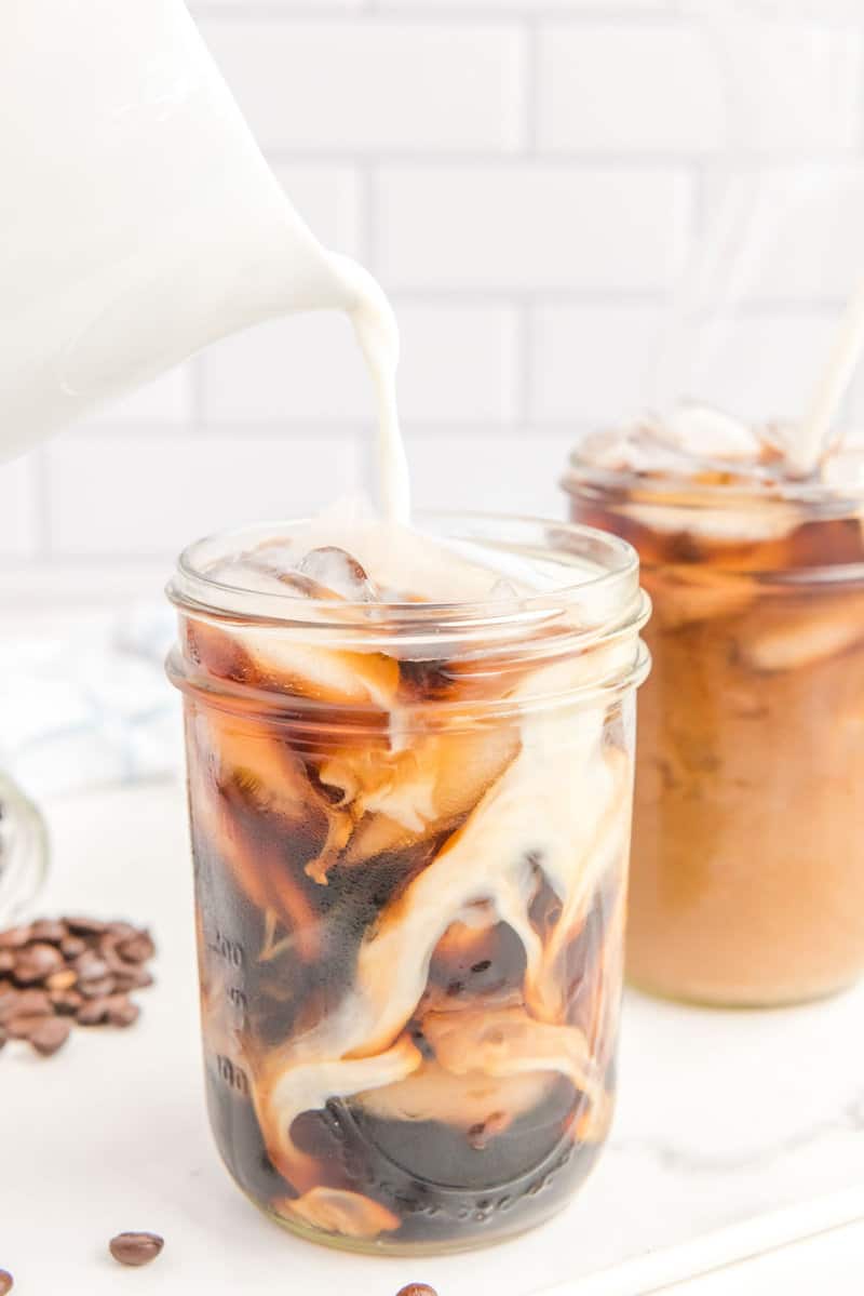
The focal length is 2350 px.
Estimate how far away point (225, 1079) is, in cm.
44.7
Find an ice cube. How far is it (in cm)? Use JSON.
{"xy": [709, 435], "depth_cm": 52.4}
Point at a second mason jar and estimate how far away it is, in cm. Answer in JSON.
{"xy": [408, 874], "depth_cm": 42.0}
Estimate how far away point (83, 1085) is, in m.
0.504
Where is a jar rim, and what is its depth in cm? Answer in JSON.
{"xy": [391, 619], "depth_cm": 41.5}
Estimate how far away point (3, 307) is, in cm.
45.3
